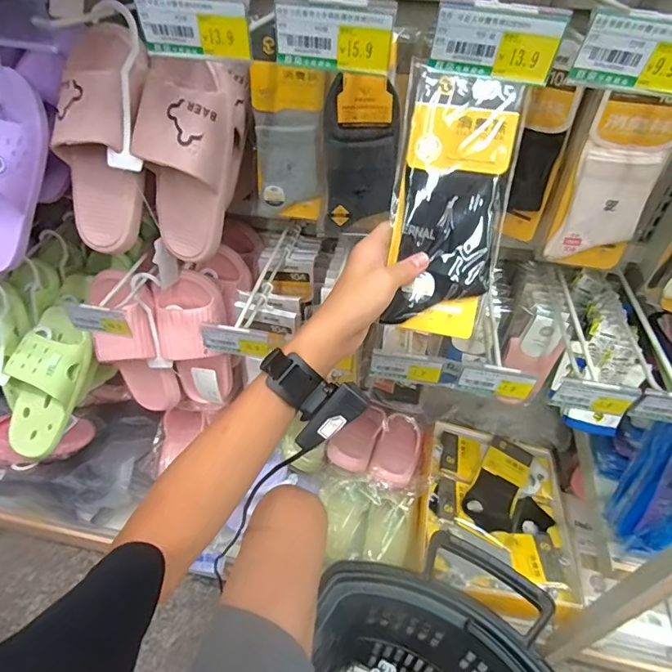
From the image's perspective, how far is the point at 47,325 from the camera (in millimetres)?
739

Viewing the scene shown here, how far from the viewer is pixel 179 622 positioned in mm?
952

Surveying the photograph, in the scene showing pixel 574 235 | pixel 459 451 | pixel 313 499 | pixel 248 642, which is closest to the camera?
pixel 248 642

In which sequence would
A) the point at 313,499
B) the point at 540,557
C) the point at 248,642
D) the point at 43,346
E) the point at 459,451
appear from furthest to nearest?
the point at 459,451 → the point at 540,557 → the point at 43,346 → the point at 313,499 → the point at 248,642

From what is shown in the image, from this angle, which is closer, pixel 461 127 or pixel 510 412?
pixel 461 127

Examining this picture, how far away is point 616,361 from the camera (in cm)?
63.9

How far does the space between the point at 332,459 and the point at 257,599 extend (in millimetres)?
417

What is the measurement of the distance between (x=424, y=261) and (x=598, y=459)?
58.1 cm

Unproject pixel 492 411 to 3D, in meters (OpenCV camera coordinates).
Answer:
(0.350, 0.169, 1.043)

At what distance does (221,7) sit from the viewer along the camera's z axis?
31.5 centimetres

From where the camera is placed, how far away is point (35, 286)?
75.2cm

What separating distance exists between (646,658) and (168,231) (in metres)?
1.069

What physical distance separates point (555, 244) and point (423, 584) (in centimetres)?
47.7

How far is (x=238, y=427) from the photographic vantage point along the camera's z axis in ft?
1.226

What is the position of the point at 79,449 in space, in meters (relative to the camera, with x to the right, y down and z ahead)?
(-0.484, 0.214, 0.880)

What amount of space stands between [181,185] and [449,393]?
0.722 metres

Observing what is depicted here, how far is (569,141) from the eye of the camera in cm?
55.0

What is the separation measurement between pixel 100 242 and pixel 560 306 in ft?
2.061

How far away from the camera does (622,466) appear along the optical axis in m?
0.744

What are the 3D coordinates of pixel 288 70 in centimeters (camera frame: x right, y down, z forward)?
(-5.6, -31.8, 55.9)

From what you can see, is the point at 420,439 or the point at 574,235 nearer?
the point at 574,235

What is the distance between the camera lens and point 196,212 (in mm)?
570

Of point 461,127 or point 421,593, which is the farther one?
point 421,593
